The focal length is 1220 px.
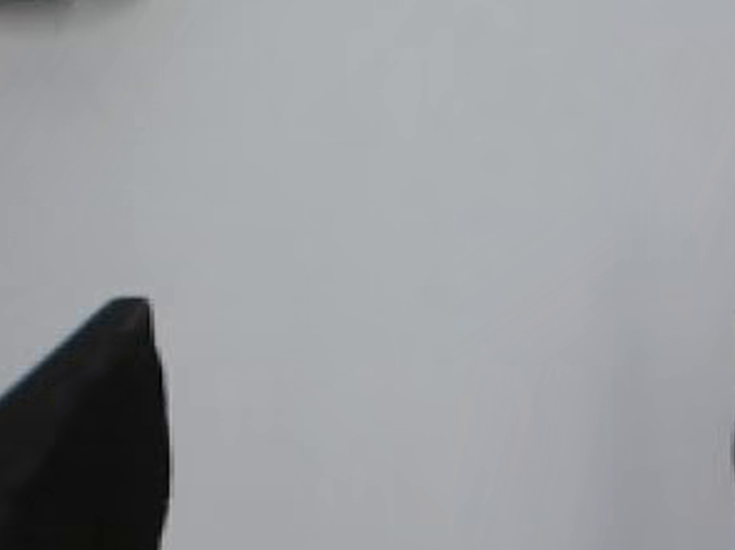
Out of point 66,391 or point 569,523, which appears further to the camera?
point 569,523

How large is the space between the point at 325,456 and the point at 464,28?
0.527ft

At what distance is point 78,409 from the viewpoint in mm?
97

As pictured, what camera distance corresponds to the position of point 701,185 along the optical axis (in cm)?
39.3

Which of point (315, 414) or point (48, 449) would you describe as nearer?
point (48, 449)

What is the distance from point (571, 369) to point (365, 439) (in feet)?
0.210

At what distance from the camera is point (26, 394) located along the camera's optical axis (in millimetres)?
100

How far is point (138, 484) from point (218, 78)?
32.2 centimetres

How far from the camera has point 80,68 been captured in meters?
0.425

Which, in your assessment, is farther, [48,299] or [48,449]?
[48,299]

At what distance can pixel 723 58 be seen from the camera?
416 millimetres

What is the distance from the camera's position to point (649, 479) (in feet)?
1.149

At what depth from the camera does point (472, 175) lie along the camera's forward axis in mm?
398

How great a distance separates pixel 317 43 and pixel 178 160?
0.214ft

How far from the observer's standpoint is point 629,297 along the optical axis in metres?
0.376

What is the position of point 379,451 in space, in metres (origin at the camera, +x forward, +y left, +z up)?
(0.357, -0.004, -0.050)

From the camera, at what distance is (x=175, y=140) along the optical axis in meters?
0.410

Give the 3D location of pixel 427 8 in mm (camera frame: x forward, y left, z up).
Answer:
(431, -21, 95)

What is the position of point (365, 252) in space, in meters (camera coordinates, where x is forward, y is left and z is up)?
(0.387, 0.001, 0.007)

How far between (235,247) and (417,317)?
62 mm

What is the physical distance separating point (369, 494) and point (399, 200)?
0.313ft
